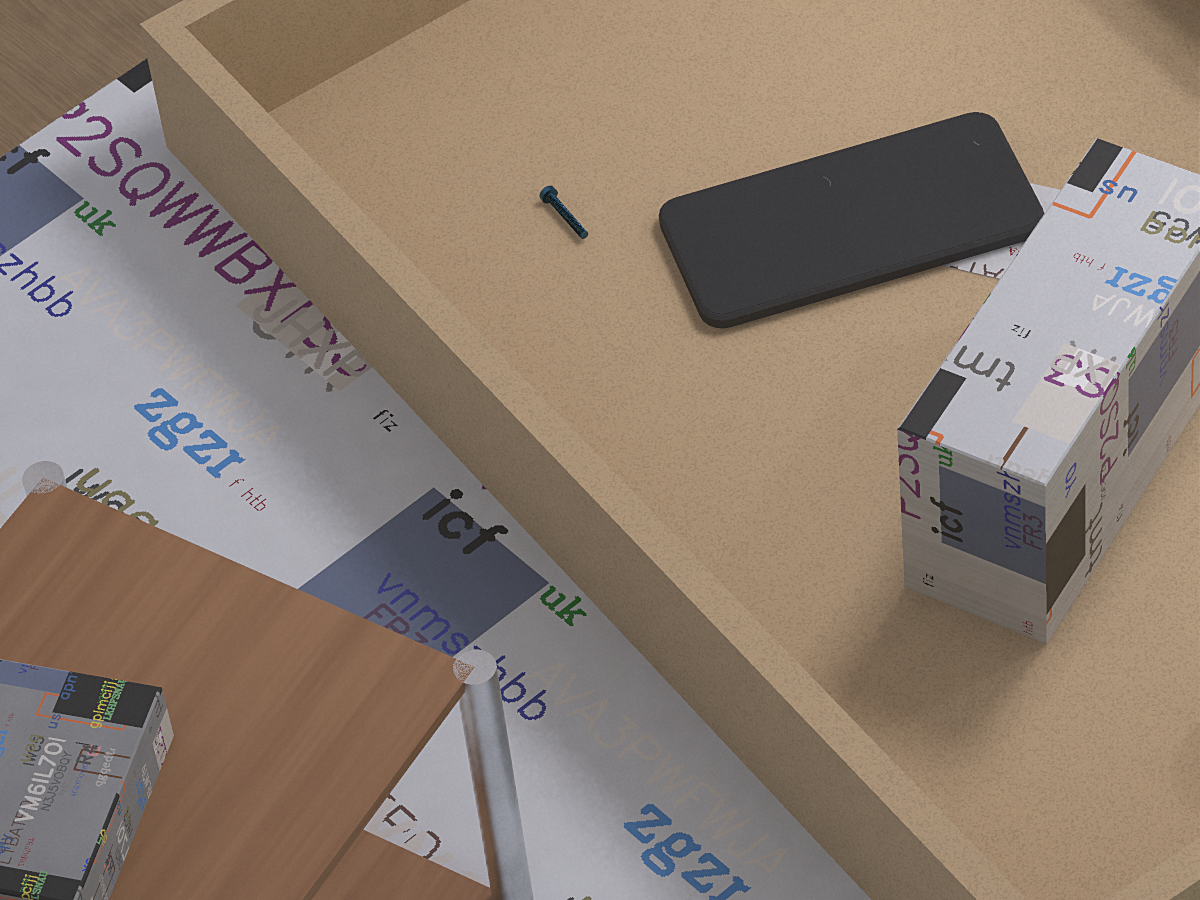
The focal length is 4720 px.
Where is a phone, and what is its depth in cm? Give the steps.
Position in the image: (849, 219)
Endpoints: (679, 269), (1021, 169)
Span in the image = √((1021 − 679)² + (269 − 169)²) = 356 px
True span ≈ 15.0 cm
Depth = focal length × true span ÷ span in the image = 4720 × 15.0 ÷ 356 = 198.9 cm
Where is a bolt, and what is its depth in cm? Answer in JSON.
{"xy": [562, 210], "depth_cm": 196.7}
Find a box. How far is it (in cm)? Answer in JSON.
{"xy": [1058, 397], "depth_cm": 176.2}
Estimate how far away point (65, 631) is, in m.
1.666
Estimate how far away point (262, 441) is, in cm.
191.0
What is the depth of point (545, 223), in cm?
197.0
